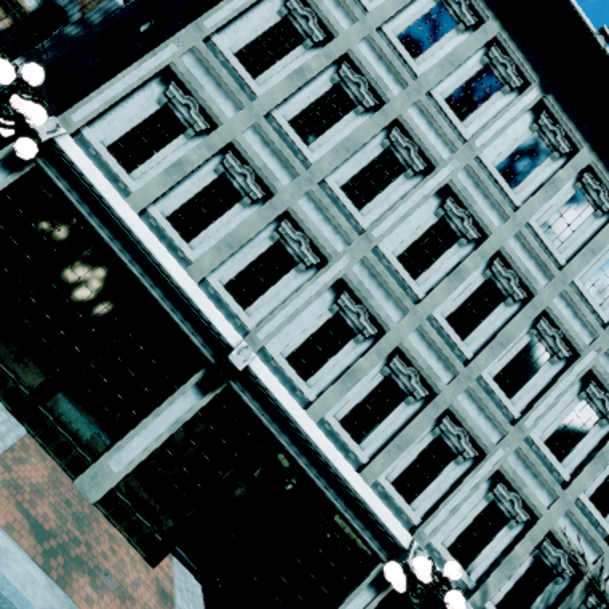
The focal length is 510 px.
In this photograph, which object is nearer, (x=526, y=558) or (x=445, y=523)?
(x=445, y=523)

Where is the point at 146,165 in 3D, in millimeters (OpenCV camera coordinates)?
(-2885, -2523, 9071)

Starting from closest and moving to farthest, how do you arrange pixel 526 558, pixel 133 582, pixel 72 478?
1. pixel 133 582
2. pixel 72 478
3. pixel 526 558

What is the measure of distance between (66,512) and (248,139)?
22.9 feet

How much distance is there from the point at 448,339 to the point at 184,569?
278 inches

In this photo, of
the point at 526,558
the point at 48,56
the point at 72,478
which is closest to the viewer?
the point at 72,478

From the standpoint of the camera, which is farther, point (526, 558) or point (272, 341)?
point (526, 558)

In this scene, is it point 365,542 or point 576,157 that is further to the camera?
point 576,157

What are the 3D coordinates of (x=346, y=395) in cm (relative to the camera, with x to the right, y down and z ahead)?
(77, 175, 994)

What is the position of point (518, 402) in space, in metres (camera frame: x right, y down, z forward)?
(4.41, 2.02, 10.97)

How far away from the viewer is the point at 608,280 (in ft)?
38.5

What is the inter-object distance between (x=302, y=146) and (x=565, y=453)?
8.41 meters

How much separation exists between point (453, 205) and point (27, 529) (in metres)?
9.19

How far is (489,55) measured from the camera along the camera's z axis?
36.3 ft

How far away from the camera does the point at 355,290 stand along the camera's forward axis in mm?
9921

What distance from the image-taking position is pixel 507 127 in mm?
10985

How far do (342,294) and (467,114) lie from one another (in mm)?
4777

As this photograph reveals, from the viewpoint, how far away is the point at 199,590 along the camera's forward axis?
9.96 meters

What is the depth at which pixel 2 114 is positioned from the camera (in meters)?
5.63

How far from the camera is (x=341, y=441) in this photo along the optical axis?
389 inches

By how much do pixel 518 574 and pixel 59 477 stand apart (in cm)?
914

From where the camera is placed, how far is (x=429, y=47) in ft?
35.4

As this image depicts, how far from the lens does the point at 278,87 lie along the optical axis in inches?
380
